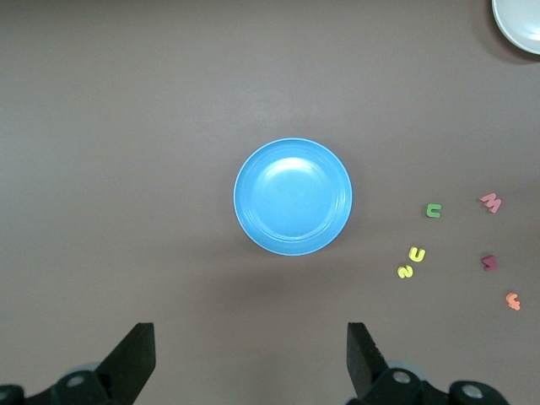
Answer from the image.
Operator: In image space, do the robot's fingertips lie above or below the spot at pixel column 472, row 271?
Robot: below
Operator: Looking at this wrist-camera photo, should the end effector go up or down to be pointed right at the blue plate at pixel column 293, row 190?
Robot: up
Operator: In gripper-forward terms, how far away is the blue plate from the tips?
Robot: 404 millimeters
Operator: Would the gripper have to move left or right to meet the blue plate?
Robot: right
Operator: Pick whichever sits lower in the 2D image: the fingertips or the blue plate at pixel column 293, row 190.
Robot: the fingertips
